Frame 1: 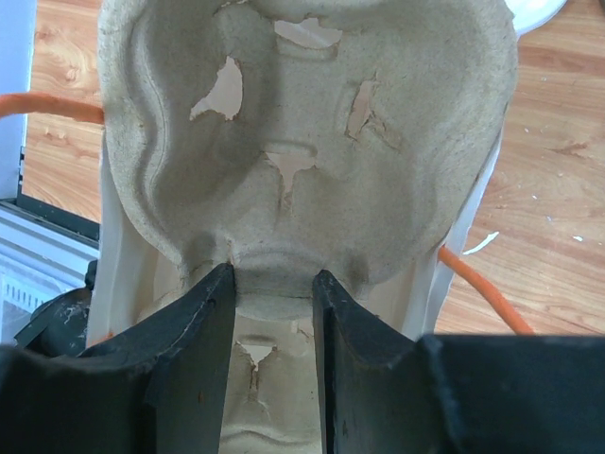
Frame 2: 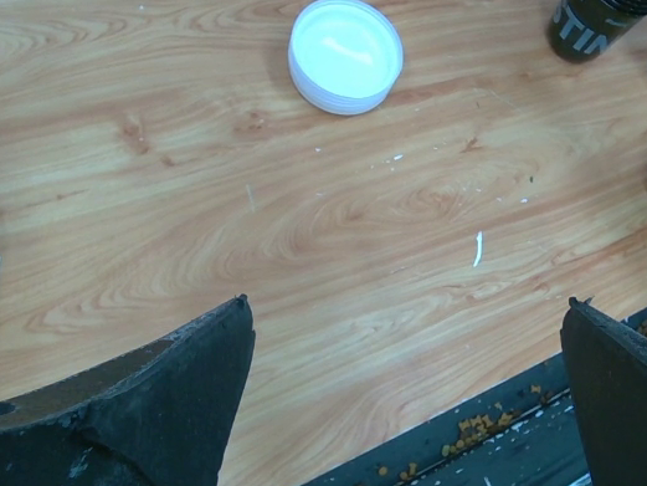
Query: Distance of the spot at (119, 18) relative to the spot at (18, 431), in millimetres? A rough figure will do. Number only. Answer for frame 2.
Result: 462
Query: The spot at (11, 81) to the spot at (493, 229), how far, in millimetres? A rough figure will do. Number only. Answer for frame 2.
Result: 393
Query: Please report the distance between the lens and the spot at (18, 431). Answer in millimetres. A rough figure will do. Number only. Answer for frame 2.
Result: 68
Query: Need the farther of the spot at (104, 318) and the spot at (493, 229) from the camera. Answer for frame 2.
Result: spot at (493, 229)
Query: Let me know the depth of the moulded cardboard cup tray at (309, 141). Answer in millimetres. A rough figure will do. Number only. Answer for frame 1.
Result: 142
